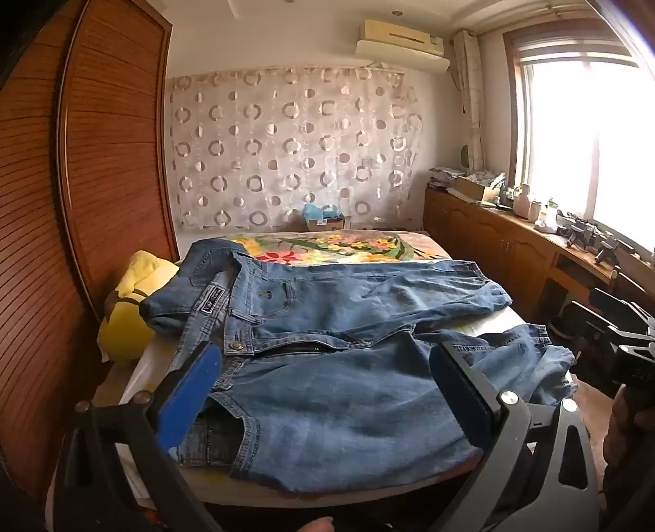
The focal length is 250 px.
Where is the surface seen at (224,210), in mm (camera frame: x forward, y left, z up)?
(2036, 881, 534)

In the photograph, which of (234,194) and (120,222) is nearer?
(120,222)

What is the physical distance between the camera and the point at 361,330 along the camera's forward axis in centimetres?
34.3

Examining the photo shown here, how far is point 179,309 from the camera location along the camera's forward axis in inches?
13.01

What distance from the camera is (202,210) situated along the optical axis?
1996 mm

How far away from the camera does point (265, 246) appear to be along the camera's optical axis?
1.404 m

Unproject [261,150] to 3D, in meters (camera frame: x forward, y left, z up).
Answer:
(1.863, 0.523, 1.001)

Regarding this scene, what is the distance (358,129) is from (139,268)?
195.6 cm

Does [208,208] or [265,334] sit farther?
[208,208]

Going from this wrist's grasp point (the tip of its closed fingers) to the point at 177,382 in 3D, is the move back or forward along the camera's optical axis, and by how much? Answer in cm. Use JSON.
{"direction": "back", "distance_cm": 6.0}

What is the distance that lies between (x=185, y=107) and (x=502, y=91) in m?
2.694

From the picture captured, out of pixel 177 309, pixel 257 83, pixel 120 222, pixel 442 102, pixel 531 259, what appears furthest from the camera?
pixel 442 102

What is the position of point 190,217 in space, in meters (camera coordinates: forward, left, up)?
(1.999, 1.212, 0.490)

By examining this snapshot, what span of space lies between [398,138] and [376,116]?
0.948ft

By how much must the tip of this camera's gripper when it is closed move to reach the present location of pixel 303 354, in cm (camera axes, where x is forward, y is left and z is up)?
(17.1, 2.7, -6.8)

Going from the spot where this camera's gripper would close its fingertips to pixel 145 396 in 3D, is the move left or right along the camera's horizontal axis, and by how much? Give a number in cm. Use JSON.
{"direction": "left", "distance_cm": 5.9}

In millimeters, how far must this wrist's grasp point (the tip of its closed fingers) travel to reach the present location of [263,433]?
135

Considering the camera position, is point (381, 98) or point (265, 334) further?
point (381, 98)

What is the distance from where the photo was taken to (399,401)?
24.5 cm

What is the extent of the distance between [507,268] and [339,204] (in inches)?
58.37

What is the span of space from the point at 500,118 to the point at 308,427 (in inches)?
95.19

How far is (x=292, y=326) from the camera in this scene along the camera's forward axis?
14.38 inches

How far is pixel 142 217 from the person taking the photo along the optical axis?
88.0 centimetres

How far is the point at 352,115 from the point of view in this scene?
1.823m

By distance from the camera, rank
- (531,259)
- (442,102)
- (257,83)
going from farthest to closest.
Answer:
1. (442,102)
2. (257,83)
3. (531,259)

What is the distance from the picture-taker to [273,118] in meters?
1.753

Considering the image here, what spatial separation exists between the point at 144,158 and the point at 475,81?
8.248ft
